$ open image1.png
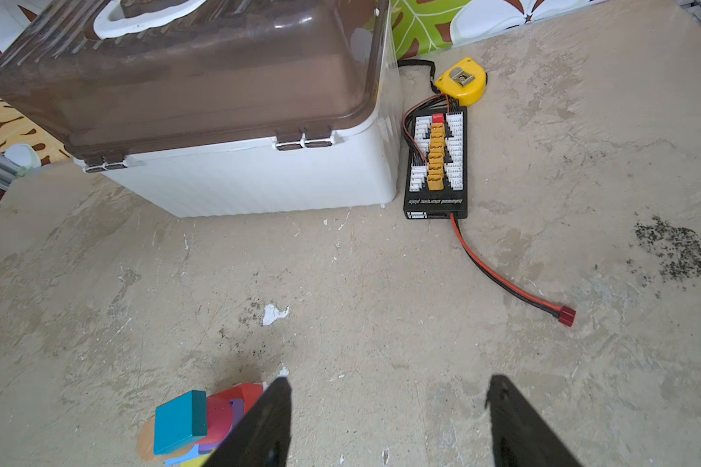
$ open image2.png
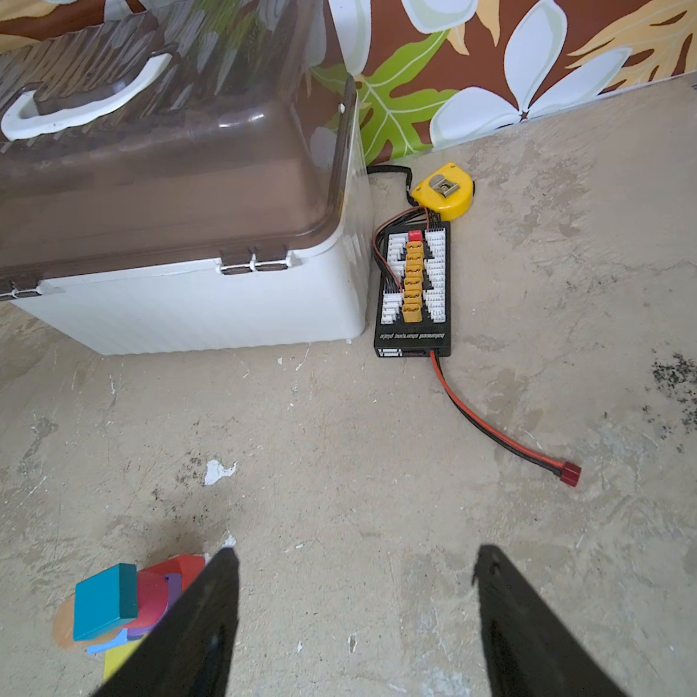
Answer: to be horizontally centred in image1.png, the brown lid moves right.
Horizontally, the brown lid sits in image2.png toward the left.
